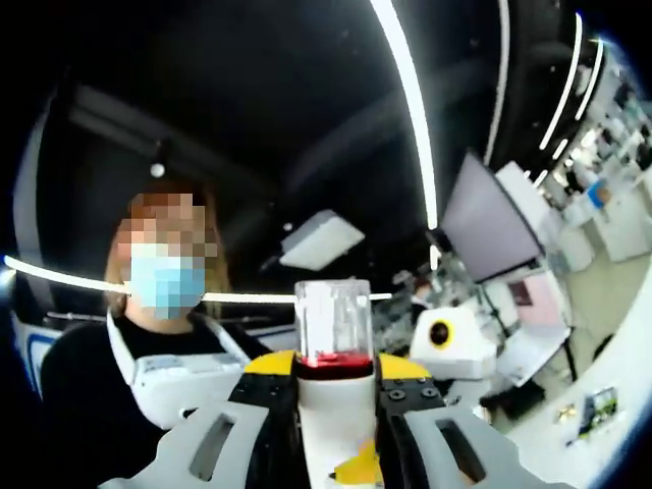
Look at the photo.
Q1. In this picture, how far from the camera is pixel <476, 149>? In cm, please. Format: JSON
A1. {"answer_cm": 298.8}

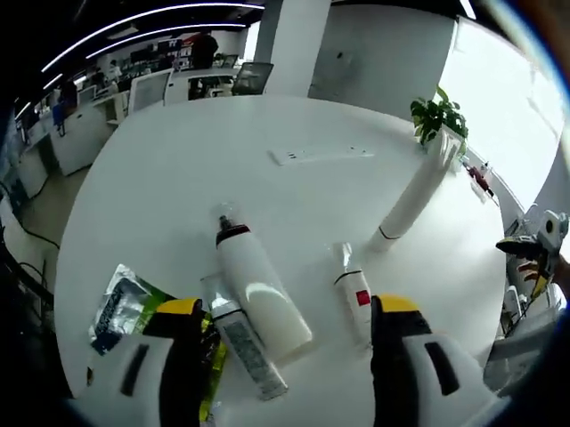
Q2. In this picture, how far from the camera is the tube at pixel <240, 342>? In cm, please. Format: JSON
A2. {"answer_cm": 11.9}

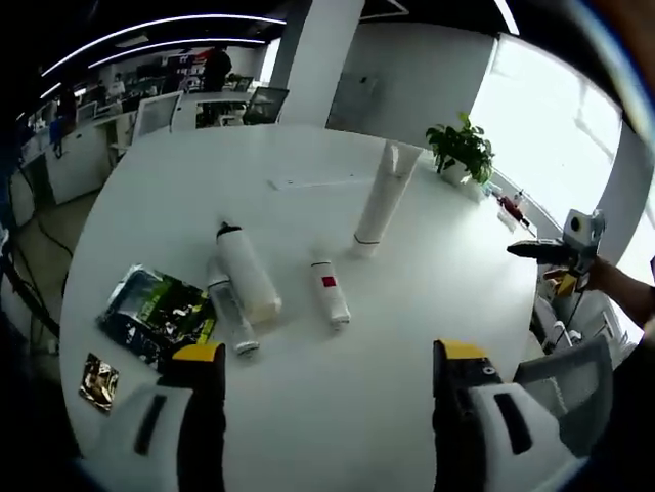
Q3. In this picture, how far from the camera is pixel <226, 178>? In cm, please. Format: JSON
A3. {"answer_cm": 42.9}

